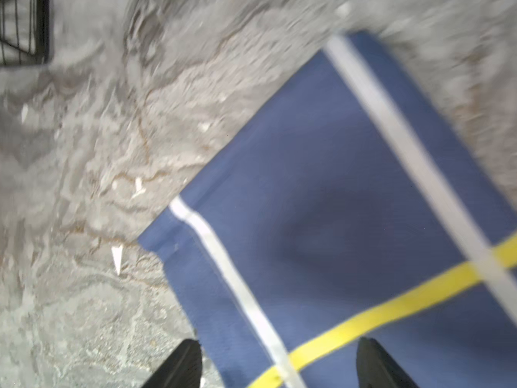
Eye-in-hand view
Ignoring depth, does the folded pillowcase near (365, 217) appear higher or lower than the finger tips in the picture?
higher
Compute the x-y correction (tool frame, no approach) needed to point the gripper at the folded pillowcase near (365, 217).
4.1 centimetres right and 2.3 centimetres up
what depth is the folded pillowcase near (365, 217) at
13.4 centimetres
